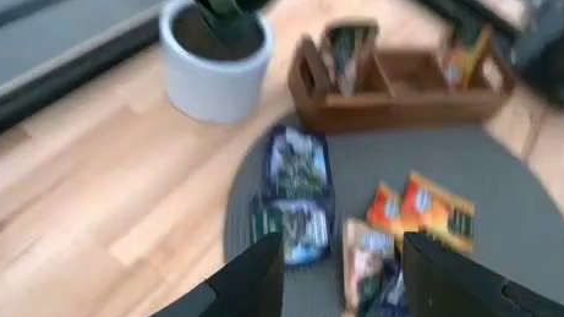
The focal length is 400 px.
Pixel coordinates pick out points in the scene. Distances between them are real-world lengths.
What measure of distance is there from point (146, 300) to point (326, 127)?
222 millimetres

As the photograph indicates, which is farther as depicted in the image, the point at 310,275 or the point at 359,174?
the point at 359,174

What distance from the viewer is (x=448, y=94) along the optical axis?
0.418 meters

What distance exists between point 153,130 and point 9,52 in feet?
4.238

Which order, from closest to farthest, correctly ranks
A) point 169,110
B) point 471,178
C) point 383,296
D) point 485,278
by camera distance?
point 485,278
point 383,296
point 169,110
point 471,178

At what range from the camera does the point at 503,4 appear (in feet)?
2.059

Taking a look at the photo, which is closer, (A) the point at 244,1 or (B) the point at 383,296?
(A) the point at 244,1

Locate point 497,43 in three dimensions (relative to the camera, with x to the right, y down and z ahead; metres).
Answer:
(0.309, -0.165, 0.555)

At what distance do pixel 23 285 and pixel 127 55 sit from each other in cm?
22.8

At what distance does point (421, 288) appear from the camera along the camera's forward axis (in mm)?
88

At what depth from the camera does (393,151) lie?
41.7 centimetres

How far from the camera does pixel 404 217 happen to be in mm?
357

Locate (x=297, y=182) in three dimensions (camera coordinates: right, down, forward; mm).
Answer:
(15, 23, 365)

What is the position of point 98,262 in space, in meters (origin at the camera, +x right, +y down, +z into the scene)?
(-0.136, 0.078, 0.299)

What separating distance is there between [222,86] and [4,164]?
0.595ft

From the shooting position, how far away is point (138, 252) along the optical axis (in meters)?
0.309

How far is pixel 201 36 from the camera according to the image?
34.8 centimetres

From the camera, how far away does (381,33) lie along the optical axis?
0.518 metres

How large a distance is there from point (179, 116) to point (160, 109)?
0.060 feet

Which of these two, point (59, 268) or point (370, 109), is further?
point (370, 109)

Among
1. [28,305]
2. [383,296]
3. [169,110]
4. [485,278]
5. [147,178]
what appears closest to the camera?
[485,278]

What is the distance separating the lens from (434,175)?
411 millimetres

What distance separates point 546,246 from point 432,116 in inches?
7.22
